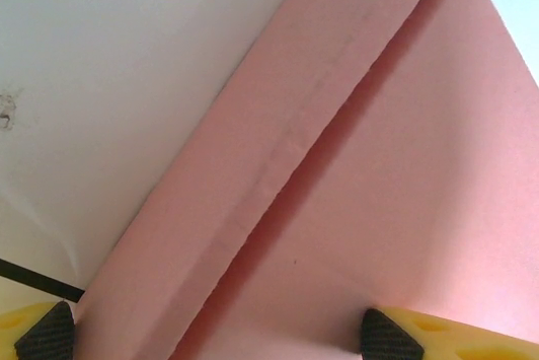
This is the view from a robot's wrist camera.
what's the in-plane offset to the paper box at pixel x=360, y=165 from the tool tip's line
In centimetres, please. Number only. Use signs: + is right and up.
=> [3, 4]
